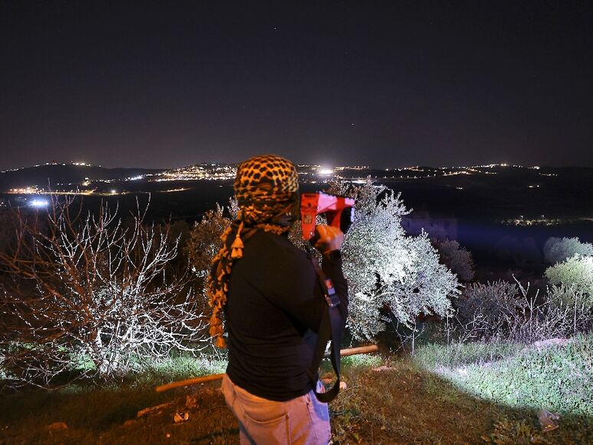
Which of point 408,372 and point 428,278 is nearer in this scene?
point 408,372

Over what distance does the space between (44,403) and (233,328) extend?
21.6 ft

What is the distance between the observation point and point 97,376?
8.48 m

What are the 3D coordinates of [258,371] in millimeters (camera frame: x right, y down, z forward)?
(-172, 678, 1884)

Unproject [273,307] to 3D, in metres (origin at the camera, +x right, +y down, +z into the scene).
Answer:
(-0.10, 0.36, 1.77)

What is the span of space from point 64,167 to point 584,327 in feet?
203

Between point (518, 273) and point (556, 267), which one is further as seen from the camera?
point (518, 273)

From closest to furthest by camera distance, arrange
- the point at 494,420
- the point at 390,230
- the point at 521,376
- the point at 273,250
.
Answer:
the point at 273,250 → the point at 494,420 → the point at 521,376 → the point at 390,230

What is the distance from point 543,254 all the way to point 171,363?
39.7m

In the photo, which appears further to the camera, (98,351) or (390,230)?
(390,230)

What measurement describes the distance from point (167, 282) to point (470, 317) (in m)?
13.1

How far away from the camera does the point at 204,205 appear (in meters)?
47.1

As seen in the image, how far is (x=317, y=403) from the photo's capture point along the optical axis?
195 cm

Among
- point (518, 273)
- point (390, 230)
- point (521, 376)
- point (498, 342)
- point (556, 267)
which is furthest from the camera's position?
point (518, 273)

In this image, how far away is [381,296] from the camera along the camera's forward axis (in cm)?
1526

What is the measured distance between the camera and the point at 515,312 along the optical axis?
1587 centimetres

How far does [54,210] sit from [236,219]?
5.93 m

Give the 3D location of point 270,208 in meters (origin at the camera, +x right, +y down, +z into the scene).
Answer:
(-0.12, -0.06, 1.92)

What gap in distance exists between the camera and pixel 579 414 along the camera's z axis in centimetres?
554

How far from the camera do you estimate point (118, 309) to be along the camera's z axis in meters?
8.15

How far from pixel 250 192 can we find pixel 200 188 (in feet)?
174

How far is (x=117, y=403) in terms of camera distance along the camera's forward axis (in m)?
6.20

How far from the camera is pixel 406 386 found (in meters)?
7.09
